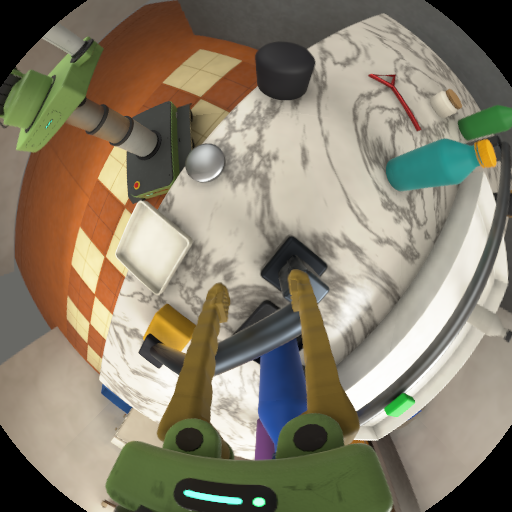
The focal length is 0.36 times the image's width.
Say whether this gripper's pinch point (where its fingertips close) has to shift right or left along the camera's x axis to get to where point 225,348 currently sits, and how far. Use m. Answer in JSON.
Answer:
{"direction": "left", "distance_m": 0.029}

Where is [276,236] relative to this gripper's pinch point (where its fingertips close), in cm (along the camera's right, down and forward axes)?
(3.0, -6.3, 12.4)

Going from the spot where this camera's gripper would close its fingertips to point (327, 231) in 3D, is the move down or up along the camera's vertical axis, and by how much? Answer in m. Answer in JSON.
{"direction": "up", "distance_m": 0.072}

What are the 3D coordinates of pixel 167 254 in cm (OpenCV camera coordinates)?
(-16.0, -0.3, 30.8)

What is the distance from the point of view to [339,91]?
231mm

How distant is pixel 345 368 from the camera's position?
31.1 cm

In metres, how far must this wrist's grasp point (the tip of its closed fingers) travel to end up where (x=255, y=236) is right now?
0.141

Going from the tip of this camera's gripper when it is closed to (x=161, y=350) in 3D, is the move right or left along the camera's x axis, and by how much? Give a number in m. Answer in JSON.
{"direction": "left", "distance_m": 0.132}

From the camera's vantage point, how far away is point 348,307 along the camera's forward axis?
31.4 centimetres

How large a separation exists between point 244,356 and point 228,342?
0.75 inches

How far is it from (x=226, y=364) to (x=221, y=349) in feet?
0.048

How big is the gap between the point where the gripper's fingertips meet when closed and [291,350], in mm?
157

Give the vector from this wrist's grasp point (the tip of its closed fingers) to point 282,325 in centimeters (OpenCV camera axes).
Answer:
(1.9, 2.5, -2.8)

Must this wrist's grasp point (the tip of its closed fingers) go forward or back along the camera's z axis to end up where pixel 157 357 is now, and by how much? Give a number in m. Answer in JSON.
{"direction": "forward", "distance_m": 0.038}

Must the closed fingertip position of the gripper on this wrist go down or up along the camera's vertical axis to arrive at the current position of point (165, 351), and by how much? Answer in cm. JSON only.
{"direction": "down", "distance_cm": 9.2}

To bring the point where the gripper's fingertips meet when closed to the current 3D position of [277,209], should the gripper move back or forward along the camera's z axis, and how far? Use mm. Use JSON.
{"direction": "forward", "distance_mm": 116}

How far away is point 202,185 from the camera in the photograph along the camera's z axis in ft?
0.932

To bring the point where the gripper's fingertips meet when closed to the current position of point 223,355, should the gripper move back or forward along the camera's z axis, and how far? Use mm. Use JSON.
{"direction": "back", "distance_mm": 27}

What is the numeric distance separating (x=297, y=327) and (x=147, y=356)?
0.275 m

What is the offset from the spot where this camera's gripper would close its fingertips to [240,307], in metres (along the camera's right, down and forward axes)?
(-0.030, 0.061, 0.152)
